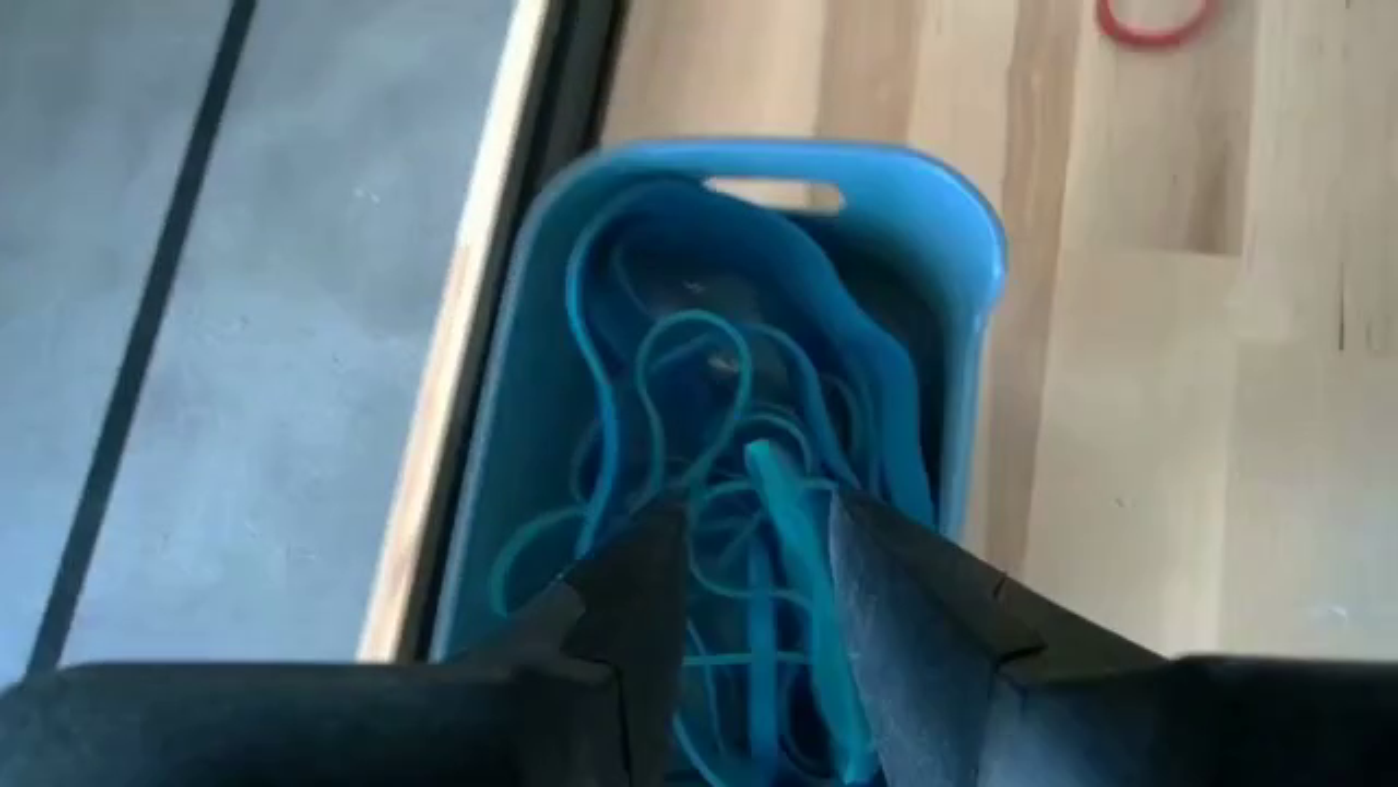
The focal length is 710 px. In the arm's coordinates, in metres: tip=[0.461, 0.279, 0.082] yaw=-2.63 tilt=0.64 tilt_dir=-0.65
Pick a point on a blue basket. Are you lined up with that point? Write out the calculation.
Blue basket: at (909, 239)
Where the gripper would land, going straight down: (819, 536)
Error right in the picture ≈ 0.025 m
Error up in the picture ≈ 0.064 m
Picture right, in the arm's axes = (cos(yaw), sin(yaw)) = (cos(-2.63), sin(-2.63)) = (-0.872, -0.490)
Picture up, in the arm's axes = (-sin(yaw), cos(yaw)) = (0.490, -0.872)
Move = error right × picture right + error up × picture up = 0.025 × (-0.872, -0.490) + 0.064 × (0.490, -0.872) = (0.010, -0.068) m
Goal = tip + move = (0.461, 0.279) + (0.010, -0.068) = (0.471, 0.211) m
Length of the move = √(0.010² + (-0.068)²) = 0.069 m
Lined up (within 0.02 m)? 0.069 ≥ 0.02, so no
